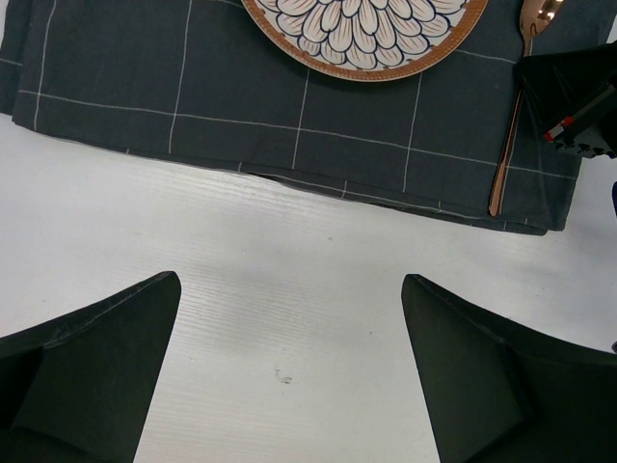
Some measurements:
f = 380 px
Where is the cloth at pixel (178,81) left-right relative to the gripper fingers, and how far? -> About 92 mm to the left.
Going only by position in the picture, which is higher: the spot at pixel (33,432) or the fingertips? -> The fingertips are higher in the picture.
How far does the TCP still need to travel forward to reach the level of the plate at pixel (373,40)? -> It's 231 mm.
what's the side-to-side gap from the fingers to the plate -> Probably 60 mm to the right.
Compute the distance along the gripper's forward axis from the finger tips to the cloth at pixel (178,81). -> About 193 mm, forward only.
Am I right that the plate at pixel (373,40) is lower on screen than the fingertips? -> No.
